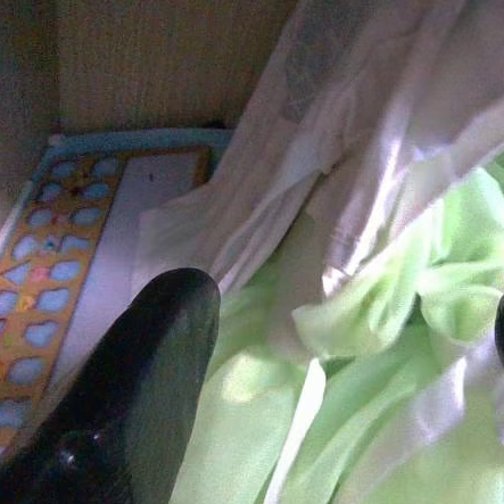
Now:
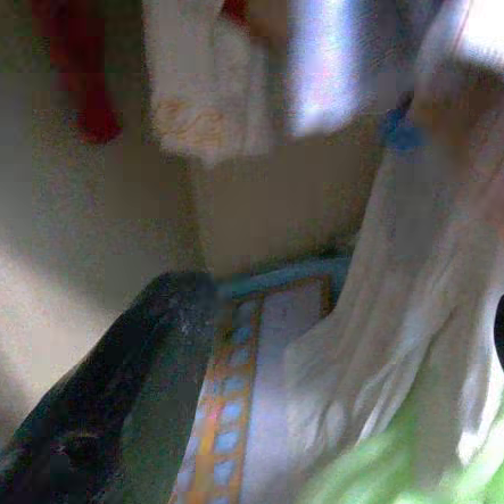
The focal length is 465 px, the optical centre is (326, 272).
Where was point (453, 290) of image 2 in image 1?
[352, 112]
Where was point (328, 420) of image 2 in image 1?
hidden
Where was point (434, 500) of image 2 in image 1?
[283, 352]
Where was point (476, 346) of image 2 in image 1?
[367, 163]
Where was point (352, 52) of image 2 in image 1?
out of view
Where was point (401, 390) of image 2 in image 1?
[268, 242]
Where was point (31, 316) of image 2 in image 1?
out of view
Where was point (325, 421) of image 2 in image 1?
hidden
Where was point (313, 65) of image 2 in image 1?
out of view
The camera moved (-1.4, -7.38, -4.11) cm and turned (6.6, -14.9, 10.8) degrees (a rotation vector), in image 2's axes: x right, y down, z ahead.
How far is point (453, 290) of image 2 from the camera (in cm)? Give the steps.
Same point in image 1: (352, 112)
Lens distortion: small
Corrected for the turn = (352, 112) rotated by (-6.6, 14.9, -10.8) degrees = (448, 151)
Disparity in y = 151 - 290 = -139 px
Pixels from centre = 151 - 272 = -121 px
Depth = (focal length * move down - pixels from centre * move ahead) / disparity = (465 * (-7.38) - (-121) * (-4.11)) / (-139) = (-3431.7 - 497.31) / (-139) = -3929.01 / (-139) = 28.3 cm
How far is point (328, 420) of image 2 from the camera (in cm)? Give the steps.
Same point in image 1: hidden, so can't triangulate
Depth: about 47.1 cm
